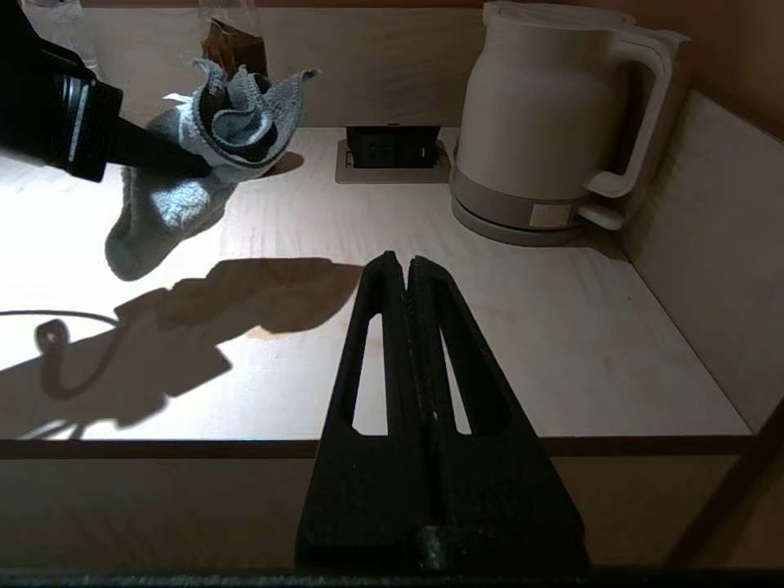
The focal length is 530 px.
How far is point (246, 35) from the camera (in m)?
0.529
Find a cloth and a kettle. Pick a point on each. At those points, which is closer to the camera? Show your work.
Cloth: at (233, 121), depth: about 34.6 cm
Kettle: at (545, 100), depth: about 42.0 cm
Comparison: 34.6 < 42.0
Closer to the camera: cloth
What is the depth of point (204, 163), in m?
0.344
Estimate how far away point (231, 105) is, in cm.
34.9
